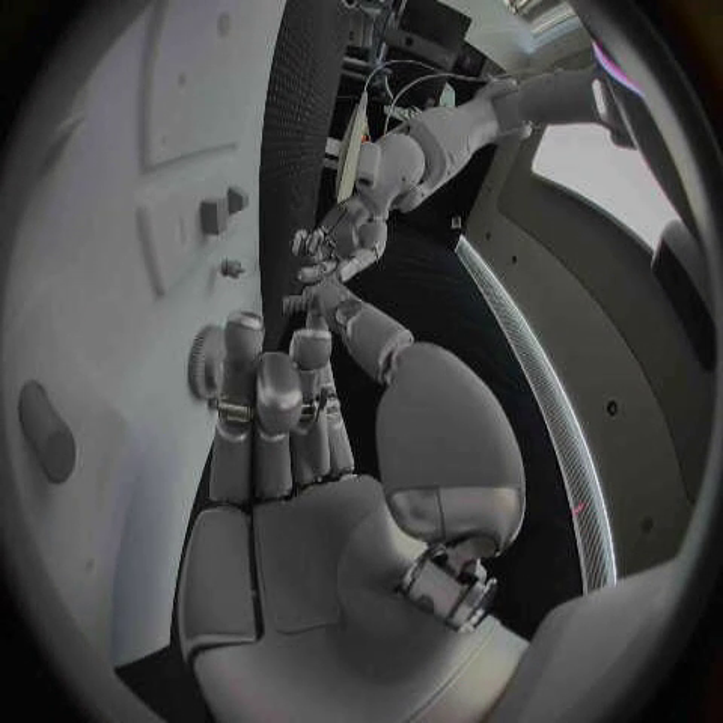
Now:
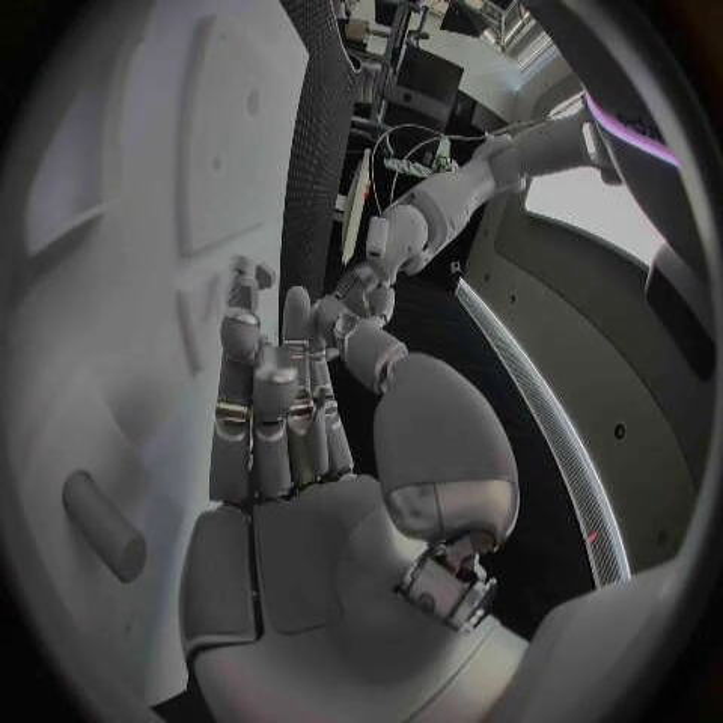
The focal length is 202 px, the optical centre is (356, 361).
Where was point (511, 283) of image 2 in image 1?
[512, 245]
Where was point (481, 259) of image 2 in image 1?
[483, 217]
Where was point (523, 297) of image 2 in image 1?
[524, 260]
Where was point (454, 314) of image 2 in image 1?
[452, 270]
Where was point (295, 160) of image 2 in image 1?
[275, 86]
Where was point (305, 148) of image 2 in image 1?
[286, 76]
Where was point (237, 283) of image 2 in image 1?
[205, 202]
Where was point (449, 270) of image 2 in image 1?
[450, 225]
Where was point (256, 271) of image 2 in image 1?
[228, 193]
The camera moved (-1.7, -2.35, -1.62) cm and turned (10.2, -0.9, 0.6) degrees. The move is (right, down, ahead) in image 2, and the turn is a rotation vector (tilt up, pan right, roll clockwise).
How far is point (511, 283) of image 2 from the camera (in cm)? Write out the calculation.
Match in image 1: (512, 245)
Lens distortion: too large to triangulate
Depth by eye ~ 168.7 cm
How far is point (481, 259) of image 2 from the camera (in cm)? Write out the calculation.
Match in image 1: (483, 217)
Lens distortion: too large to triangulate
Depth by eye ~ 219.7 cm
